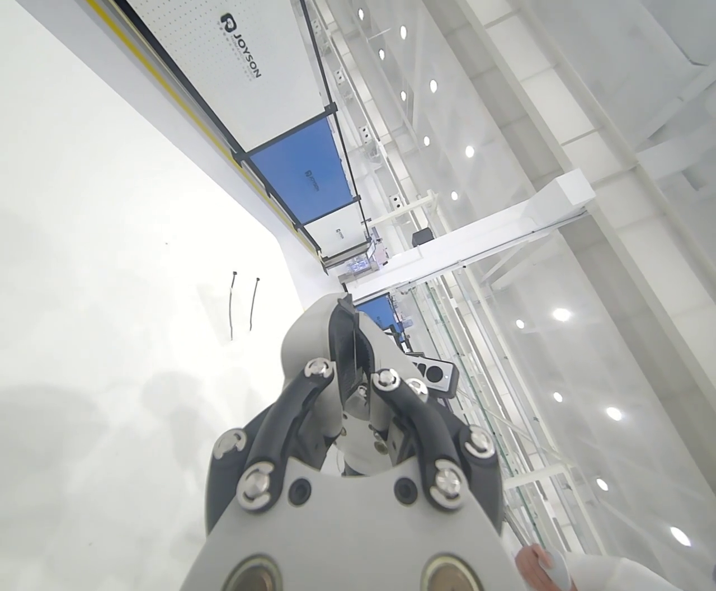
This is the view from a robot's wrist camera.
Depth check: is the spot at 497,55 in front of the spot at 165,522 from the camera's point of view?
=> Nope.
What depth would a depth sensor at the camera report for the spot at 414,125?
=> 479.9 centimetres.
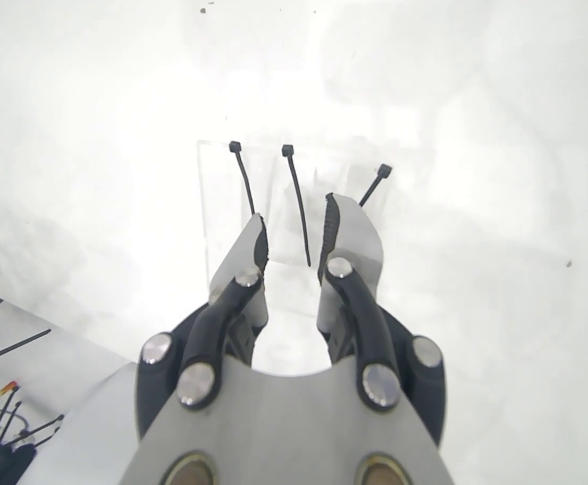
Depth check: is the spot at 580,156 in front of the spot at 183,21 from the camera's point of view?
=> Yep.
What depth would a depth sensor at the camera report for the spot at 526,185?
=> 10.9 centimetres.
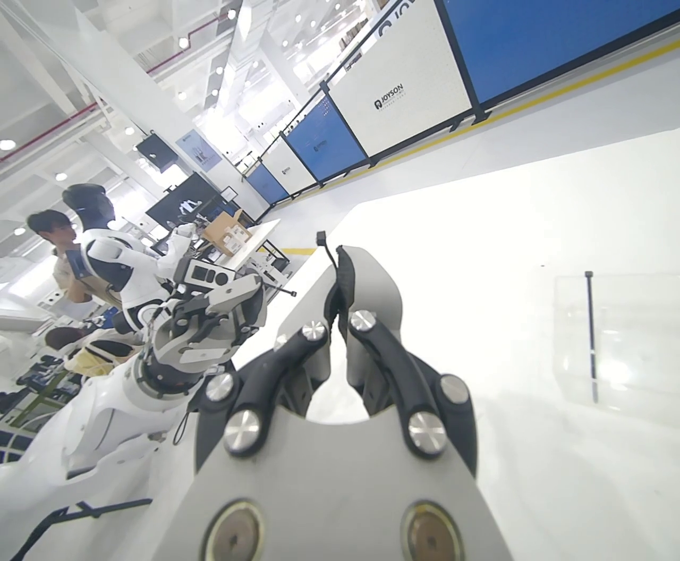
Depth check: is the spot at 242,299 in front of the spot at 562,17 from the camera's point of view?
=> Yep.
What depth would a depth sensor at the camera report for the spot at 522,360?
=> 22.6 centimetres.
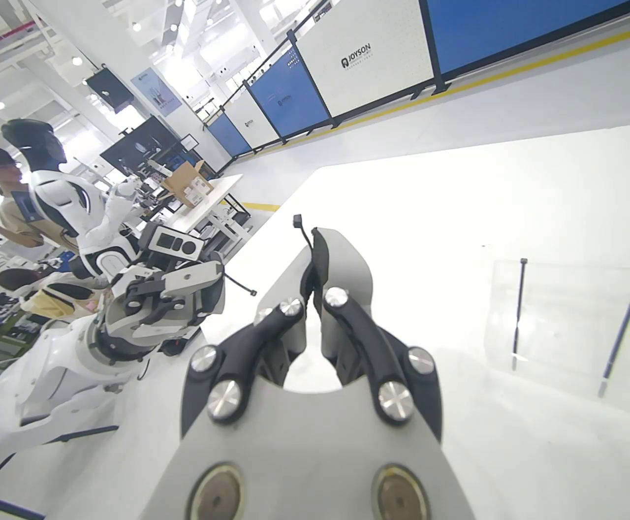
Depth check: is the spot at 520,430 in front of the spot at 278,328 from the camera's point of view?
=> Nope.
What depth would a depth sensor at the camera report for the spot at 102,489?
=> 115.8 centimetres.
